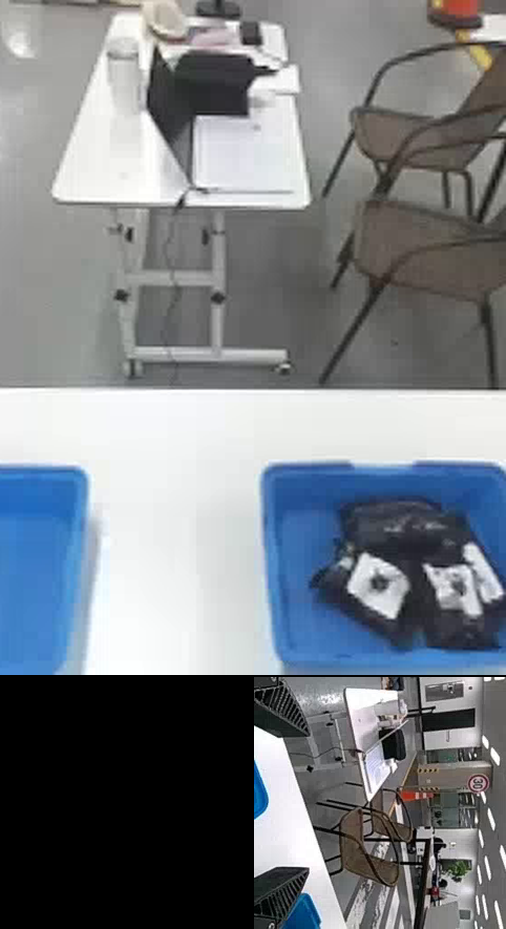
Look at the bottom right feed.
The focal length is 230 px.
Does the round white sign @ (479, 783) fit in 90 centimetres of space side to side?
yes

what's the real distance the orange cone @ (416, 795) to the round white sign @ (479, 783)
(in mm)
1402 millimetres

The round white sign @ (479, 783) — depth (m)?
4.984 metres

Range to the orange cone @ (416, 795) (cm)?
515.6 centimetres

